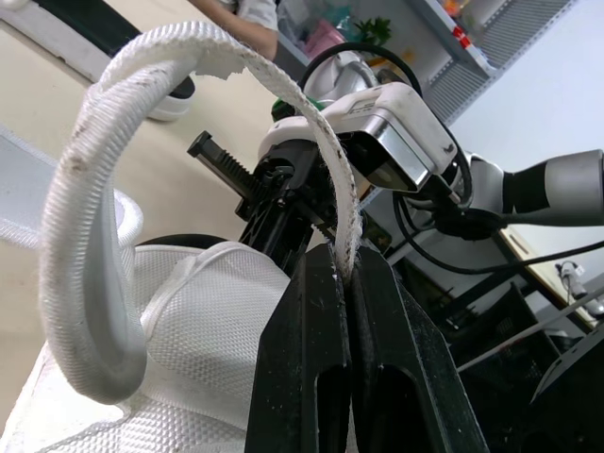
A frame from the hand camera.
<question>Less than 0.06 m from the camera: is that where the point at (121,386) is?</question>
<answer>Nope</answer>
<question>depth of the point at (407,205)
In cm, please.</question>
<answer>Approx. 35.2 cm</answer>
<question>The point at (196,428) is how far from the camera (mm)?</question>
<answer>Approx. 87 mm</answer>
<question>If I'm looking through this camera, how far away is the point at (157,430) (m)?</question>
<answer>Approx. 0.085 m</answer>
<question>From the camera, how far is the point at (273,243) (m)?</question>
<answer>Approx. 0.175 m</answer>
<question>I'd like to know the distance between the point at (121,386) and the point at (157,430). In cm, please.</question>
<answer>Approx. 1.6 cm</answer>
